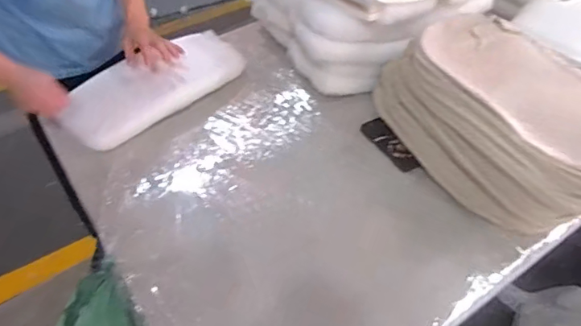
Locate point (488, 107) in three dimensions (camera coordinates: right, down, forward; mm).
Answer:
(364, -102, 896)

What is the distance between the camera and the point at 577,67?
3.348ft

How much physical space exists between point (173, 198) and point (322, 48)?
0.479 meters

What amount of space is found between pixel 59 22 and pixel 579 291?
66.76 inches

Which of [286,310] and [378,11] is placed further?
[378,11]

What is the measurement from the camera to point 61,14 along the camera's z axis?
1203 mm

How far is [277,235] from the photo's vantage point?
954 mm

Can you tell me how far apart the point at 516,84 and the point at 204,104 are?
2.328 feet

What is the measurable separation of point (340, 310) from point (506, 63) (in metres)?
0.597

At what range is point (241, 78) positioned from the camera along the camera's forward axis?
1.289 meters

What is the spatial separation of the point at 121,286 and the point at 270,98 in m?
0.595

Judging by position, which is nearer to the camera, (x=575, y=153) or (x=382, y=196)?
(x=575, y=153)

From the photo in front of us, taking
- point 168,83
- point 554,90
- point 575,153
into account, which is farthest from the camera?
point 168,83

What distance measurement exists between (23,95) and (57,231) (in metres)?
1.186

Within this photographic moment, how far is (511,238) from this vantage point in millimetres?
926

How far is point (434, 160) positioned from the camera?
1.004 metres

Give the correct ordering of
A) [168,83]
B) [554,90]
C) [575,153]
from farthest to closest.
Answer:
[168,83] > [554,90] > [575,153]

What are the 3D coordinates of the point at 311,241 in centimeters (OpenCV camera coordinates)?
(4.1, 15.2, 94.3)

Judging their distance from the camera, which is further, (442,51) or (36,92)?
(36,92)

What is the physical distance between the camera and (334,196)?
1023 millimetres

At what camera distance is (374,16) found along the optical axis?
40.44 inches

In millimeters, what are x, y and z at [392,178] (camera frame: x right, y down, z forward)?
(219, 33, 1049)

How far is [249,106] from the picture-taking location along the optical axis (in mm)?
1233
